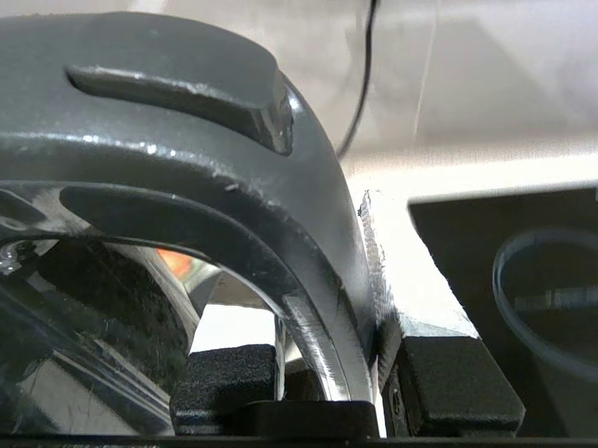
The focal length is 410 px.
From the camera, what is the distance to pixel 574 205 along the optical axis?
52.2 centimetres

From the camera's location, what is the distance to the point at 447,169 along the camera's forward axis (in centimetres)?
57.0

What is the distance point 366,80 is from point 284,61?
0.328 ft

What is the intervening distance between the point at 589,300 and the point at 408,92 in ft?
0.998

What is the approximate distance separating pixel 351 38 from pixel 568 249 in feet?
1.143

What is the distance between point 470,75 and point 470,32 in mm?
53

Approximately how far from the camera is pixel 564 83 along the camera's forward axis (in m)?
0.517

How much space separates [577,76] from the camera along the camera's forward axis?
0.512 m

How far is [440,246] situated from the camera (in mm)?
495

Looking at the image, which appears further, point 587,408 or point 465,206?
point 465,206

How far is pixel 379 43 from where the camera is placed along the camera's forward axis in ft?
1.491

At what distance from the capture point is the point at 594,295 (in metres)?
0.432

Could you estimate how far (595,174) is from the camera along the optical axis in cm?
56.2

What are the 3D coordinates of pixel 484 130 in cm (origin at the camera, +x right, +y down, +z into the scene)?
(25.0, -12.6, 55.1)

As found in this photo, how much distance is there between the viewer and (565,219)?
0.509 metres

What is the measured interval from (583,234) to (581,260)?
0.139 feet

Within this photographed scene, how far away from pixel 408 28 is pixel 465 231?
0.249 metres

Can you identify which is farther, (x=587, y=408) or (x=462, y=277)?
(x=462, y=277)

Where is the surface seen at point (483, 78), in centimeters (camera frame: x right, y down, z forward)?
(22.3, -17.7, 49.8)

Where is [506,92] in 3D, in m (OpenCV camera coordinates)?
(0.261, -0.165, 0.515)
